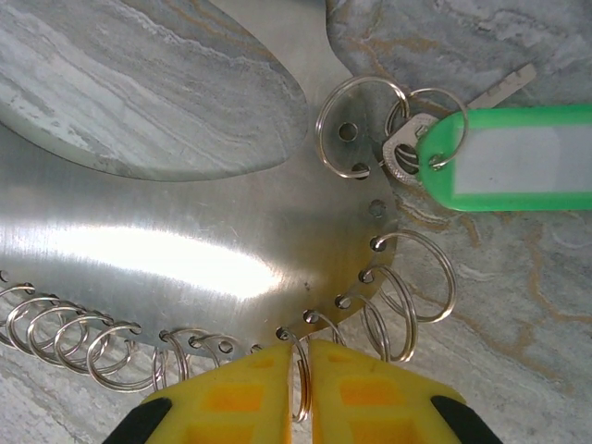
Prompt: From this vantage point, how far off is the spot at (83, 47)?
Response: 9.7 centimetres

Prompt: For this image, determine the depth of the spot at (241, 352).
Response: 10.9 centimetres

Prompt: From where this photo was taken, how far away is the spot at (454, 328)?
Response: 9.3 centimetres

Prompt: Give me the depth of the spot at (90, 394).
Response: 12.5 centimetres

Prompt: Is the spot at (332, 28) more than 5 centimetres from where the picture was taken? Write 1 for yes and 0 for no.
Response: 1

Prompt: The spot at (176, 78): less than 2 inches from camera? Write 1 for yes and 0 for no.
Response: 0

